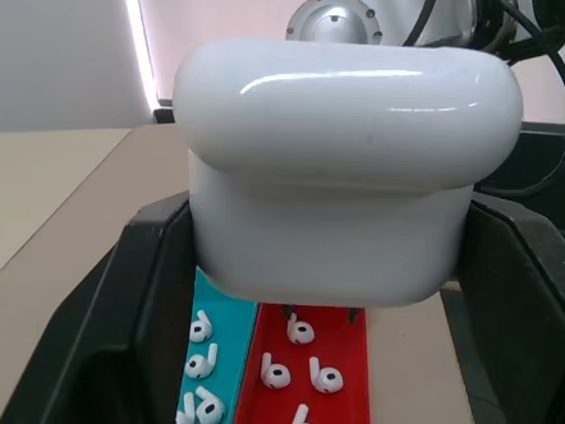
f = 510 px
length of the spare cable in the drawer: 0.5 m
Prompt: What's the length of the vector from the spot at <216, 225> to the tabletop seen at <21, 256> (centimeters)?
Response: I'd say 45.0 centimeters.

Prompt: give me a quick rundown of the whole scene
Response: Two black gripper fingers hold a glossy white rounded case up close to the camera. Below it, a teal tray and a red tray sit side by side on a beige tabletop, each with white earbuds in it. Part of a robot arm with dark cables shows at the top right.

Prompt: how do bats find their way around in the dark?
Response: Most bats use echolocation, making high-pitched calls and listening for the echoes.

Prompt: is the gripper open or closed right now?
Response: Closed around an object

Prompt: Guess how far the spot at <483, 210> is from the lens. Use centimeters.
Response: The depth is 8.8 centimeters.

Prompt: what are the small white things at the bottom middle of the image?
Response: Wireless earbuds

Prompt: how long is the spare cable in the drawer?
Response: 0.5 m

